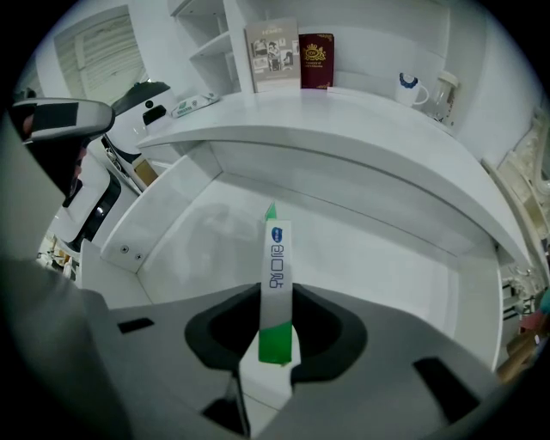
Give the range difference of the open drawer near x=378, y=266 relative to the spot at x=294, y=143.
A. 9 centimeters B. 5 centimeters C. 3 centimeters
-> B
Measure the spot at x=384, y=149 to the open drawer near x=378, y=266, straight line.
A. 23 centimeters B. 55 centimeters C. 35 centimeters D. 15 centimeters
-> D
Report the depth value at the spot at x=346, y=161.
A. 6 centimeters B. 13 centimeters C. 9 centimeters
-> B
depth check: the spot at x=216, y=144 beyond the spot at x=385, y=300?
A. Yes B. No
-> A
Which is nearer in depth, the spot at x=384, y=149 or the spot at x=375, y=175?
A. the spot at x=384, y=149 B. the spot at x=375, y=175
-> A
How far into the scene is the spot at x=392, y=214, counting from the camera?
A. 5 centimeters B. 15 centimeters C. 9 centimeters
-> B
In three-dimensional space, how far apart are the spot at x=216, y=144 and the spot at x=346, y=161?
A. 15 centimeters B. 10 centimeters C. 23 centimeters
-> C
